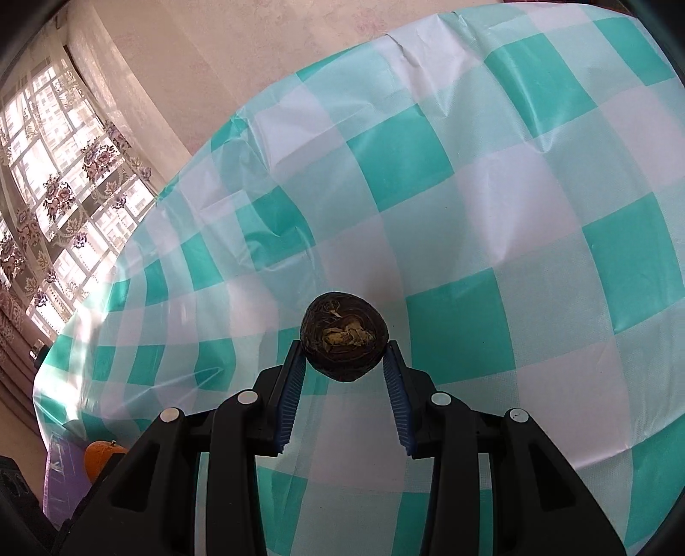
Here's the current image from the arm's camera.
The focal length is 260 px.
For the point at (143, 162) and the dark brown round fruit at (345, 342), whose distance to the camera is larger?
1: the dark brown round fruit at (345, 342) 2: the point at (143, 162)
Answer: 2: the point at (143, 162)
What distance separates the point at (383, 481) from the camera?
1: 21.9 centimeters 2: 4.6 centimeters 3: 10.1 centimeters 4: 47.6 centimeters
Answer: 3: 10.1 centimeters
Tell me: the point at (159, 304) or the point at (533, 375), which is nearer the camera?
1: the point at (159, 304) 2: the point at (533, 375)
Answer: 2: the point at (533, 375)
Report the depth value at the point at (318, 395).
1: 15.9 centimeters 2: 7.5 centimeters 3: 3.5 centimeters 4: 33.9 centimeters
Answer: 1: 15.9 centimeters
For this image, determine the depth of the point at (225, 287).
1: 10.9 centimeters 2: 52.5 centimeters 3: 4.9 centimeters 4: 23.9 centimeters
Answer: 4: 23.9 centimeters
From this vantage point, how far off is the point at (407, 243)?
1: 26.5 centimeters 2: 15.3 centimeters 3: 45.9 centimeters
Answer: 2: 15.3 centimeters
